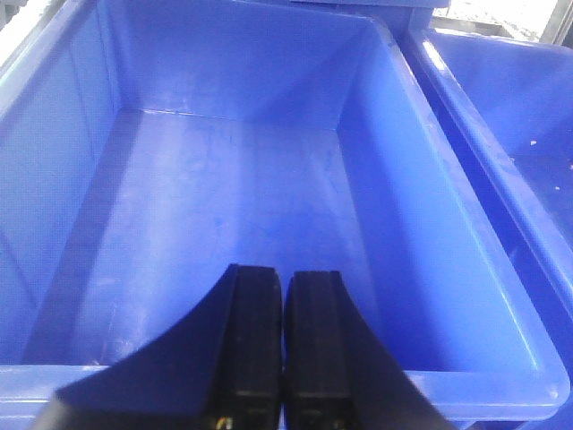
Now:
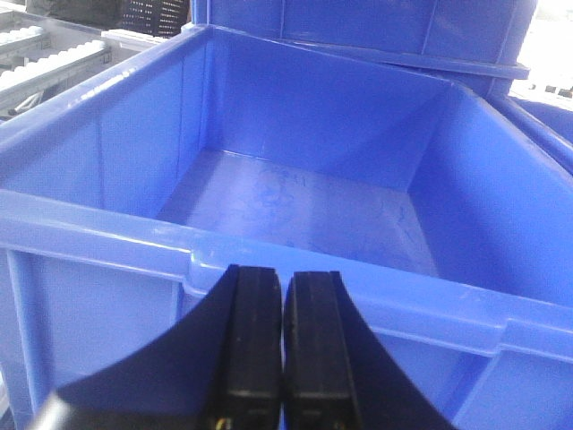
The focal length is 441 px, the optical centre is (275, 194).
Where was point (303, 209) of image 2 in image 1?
[231, 172]
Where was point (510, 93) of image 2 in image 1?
[432, 21]
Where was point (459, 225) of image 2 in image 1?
[376, 186]
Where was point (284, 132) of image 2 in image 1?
[203, 84]
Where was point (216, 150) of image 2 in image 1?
[134, 109]
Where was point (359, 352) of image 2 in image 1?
on the gripper
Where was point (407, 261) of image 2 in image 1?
[332, 218]
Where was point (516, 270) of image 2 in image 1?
[415, 252]
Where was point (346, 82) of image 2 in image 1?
[261, 28]
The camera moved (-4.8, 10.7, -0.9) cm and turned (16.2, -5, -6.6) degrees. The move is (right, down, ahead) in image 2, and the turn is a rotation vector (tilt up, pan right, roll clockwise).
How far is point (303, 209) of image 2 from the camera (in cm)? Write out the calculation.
Same point in image 1: (231, 172)
Lens distortion: small
Without the rotation = (231, 172) rotated by (-16.2, 5, 6.6) degrees = (265, 295)
Disparity in y = 295 − 209 = 86 px
Pixels from centre = 295 − 194 = 101 px
Depth = (focal length × move down − pixels from centre × move ahead) / disparity = (441 × 10.7 − 101 × (-0.9)) / 86 = (4718.7 − (-90.9)) / 86 = 4809.6 / 86 = 55.9 cm
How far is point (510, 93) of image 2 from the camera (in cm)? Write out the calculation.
Same point in image 1: (432, 21)
Lens distortion: small
Without the rotation = (432, 21) rotated by (-16.2, 5, 6.6) degrees = (477, 170)
Disparity in y = 170 − 93 = 77 px
Pixels from centre = 170 − 194 = -24 px
Depth = (focal length × move down − pixels from centre × move ahead) / disparity = (441 × 10.7 − (-24) × (-0.9)) / 77 = (4718.7 − 21.6) / 77 = 4697.1 / 77 = 61.0 cm
